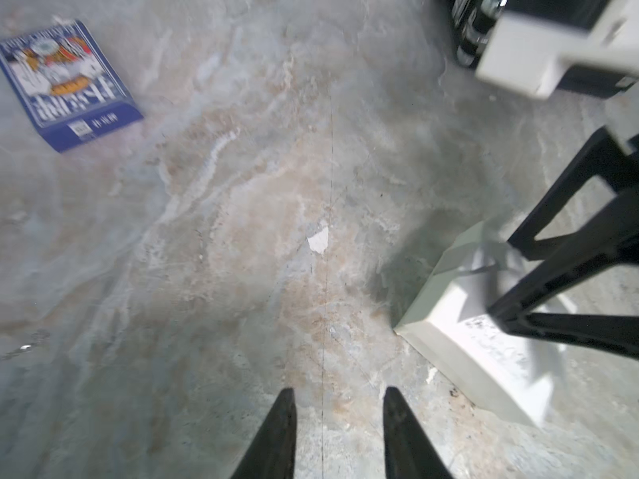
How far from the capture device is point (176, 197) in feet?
0.646

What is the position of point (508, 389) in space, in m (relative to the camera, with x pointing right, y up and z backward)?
(0.097, -0.072, -0.129)

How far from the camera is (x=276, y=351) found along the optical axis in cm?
16.5

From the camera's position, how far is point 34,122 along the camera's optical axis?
18.8 cm

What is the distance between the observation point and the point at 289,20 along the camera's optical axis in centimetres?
28.3

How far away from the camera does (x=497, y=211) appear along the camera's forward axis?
0.721 feet

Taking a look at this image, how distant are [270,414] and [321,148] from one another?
0.618 ft

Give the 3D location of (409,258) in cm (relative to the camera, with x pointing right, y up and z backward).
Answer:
(6.7, -1.4, -19.6)

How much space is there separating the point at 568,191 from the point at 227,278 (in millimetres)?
217

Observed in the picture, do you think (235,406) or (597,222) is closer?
(597,222)

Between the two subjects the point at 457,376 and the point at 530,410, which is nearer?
the point at 530,410

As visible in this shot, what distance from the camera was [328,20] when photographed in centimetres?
29.0

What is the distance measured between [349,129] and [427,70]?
4.82 inches

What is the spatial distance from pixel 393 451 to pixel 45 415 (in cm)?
17.7

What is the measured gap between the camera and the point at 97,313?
165 millimetres

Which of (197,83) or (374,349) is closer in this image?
(374,349)

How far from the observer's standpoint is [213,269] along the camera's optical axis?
0.180 m

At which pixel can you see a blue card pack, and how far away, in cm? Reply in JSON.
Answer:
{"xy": [67, 83], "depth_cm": 20.0}
